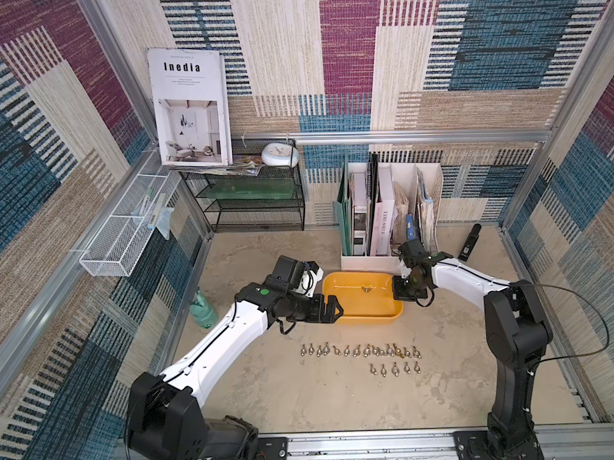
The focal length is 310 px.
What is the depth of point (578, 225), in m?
0.890
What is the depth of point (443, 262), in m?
0.702
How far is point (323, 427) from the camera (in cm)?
79.5
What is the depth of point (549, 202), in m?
1.013
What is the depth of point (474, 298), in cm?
60.8
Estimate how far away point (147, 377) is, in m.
0.427
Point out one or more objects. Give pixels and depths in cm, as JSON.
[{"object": "yellow oval storage tray", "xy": [366, 294], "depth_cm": 103.5}, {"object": "blue booklet", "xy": [410, 219], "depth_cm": 101.4}, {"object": "white perforated file organizer", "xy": [392, 205], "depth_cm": 94.4}, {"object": "green folder", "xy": [344, 203], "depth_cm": 86.5}, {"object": "black stapler", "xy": [471, 241], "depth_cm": 113.8}, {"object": "black wire mesh shelf", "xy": [271, 198], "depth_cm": 94.7}]
